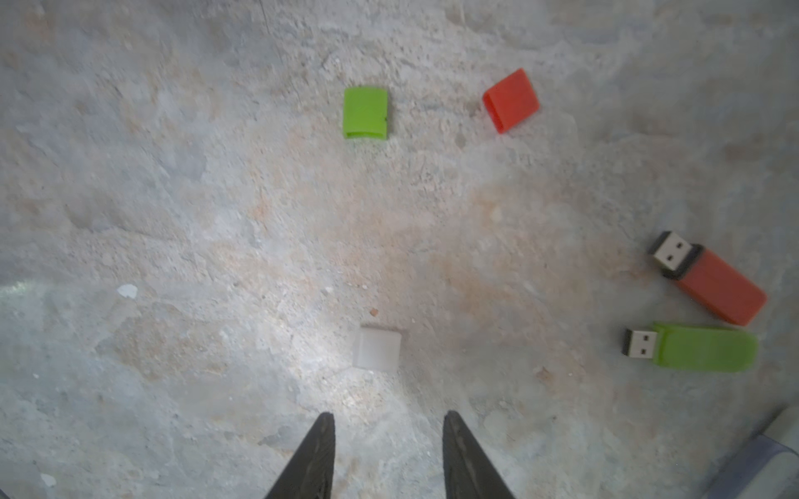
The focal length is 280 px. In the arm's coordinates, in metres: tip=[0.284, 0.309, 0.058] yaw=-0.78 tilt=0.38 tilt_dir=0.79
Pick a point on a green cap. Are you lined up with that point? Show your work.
Green cap: at (364, 99)
Spot straight below the gripper: (389, 366)
Error right in the picture ≈ -0.011 m
Error up in the picture ≈ 0.112 m
Picture right, in the arm's axes = (cos(yaw), sin(yaw)) = (cos(-0.78), sin(-0.78)) = (0.711, -0.703)
Picture up, in the arm's axes = (-sin(yaw), cos(yaw)) = (0.703, 0.711)
Move = error right × picture right + error up × picture up = -0.011 × (0.711, -0.703) + 0.112 × (0.703, 0.711) = (0.071, 0.087) m
Goal = tip + move = (0.284, 0.309) + (0.071, 0.087) = (0.355, 0.396) m
Distance to move = √(0.071² + 0.087²) = 0.112 m
Lined up (within 0.02 m)? 0.112 ≥ 0.02, so no
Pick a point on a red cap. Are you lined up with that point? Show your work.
Red cap: at (509, 99)
Spot straight below the gripper: (389, 366)
Error right in the picture ≈ 0.048 m
Error up in the picture ≈ 0.112 m
Picture right, in the arm's axes = (cos(yaw), sin(yaw)) = (cos(-0.78), sin(-0.78)) = (0.711, -0.703)
Picture up, in the arm's axes = (-sin(yaw), cos(yaw)) = (0.703, 0.711)
Move = error right × picture right + error up × picture up = 0.048 × (0.711, -0.703) + 0.112 × (0.703, 0.711) = (0.113, 0.046) m
Goal = tip + move = (0.284, 0.309) + (0.113, 0.046) = (0.397, 0.355) m
Distance to move = √(0.113² + 0.046²) = 0.122 m
Lined up (within 0.02 m)? 0.122 ≥ 0.02, so no
